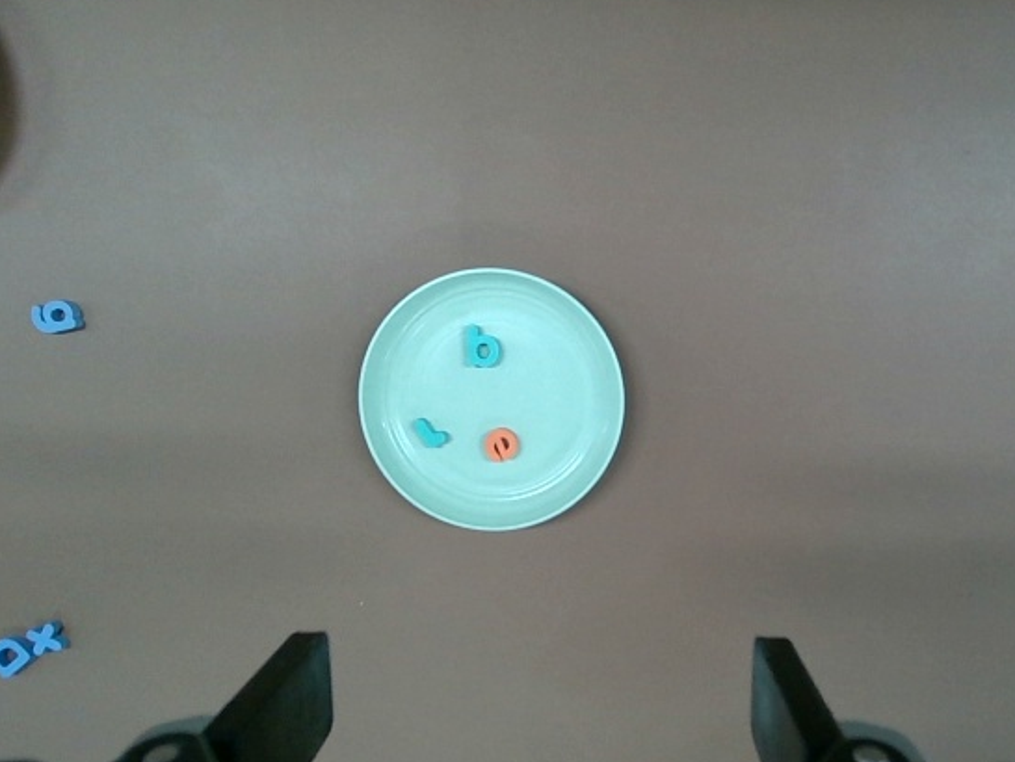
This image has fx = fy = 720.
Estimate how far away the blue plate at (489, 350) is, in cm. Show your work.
Physical size ≈ 19.9 cm
Edges: (359, 400), (623, 400)
Size in pixels = 623 − 359 = 264 px
Distance = focal length × physical size / size in pixels = 720 × 19.9 / 264 = 54.3 cm
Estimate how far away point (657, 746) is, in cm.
59.3
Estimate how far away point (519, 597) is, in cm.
58.1
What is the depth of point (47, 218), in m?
0.554
